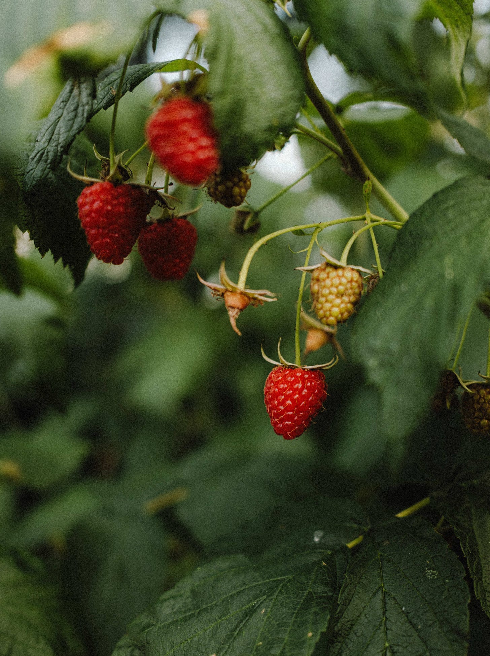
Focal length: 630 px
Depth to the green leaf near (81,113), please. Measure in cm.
15.9

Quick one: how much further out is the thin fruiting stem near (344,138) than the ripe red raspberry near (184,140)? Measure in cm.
3.6

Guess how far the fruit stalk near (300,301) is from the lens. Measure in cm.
18.2

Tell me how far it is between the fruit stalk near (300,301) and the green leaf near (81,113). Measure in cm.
7.7

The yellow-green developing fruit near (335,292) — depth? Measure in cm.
17.0

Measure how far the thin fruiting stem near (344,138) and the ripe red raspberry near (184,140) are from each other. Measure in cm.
5.8

